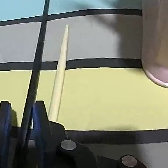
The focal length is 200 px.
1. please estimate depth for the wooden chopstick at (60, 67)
The camera is 5.7 inches from the wooden chopstick at (60, 67).
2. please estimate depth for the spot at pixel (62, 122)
The camera is 4.9 inches from the spot at pixel (62, 122).
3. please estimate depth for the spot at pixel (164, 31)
The camera is 3.9 inches from the spot at pixel (164, 31).
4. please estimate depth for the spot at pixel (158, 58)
The camera is 4.7 inches from the spot at pixel (158, 58).
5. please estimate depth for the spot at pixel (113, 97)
The camera is 5.1 inches from the spot at pixel (113, 97).
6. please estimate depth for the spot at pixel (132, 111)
The camera is 4.8 inches from the spot at pixel (132, 111).
